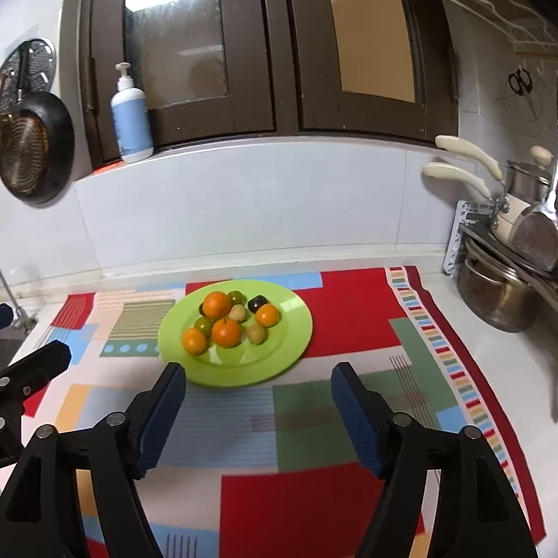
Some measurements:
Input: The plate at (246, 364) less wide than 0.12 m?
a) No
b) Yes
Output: a
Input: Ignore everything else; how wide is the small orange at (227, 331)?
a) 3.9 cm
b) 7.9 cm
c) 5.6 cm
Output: a
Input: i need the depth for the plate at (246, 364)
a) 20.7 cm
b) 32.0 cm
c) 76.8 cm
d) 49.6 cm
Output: b
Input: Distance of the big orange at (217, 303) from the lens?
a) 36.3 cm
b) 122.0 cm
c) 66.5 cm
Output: a
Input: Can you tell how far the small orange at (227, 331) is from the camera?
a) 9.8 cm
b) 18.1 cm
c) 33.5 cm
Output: c
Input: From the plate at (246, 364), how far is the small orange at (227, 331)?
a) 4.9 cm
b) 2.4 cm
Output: a
